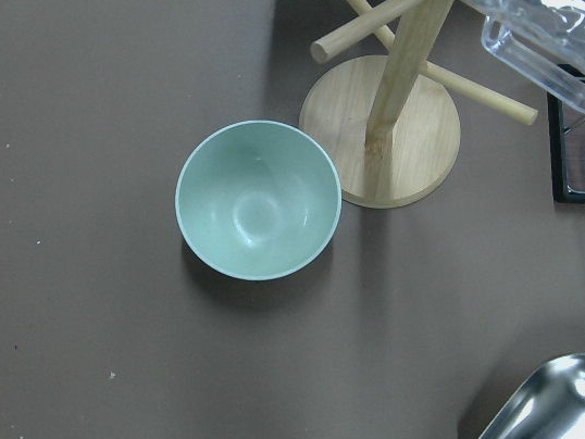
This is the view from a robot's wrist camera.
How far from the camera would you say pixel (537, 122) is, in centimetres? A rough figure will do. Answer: ~48 centimetres
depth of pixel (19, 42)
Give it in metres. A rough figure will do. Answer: ~0.50 metres
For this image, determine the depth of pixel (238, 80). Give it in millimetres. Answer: ~492 millimetres
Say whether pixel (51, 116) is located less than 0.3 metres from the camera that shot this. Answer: No
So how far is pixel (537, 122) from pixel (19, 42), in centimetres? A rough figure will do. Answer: ~52 centimetres
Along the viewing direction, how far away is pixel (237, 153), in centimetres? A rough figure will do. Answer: ~44 centimetres
